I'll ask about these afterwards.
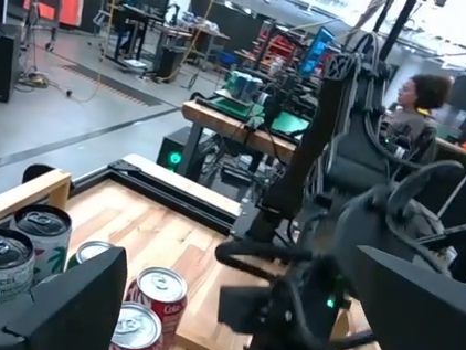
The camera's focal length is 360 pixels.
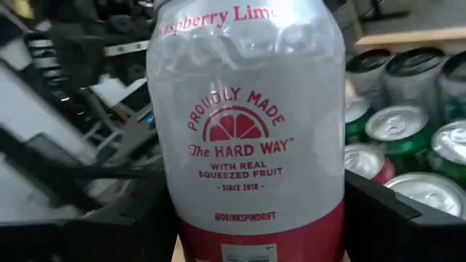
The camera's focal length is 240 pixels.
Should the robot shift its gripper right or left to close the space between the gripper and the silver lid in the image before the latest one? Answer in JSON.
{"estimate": "left"}
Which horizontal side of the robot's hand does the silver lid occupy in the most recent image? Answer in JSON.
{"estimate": "right"}
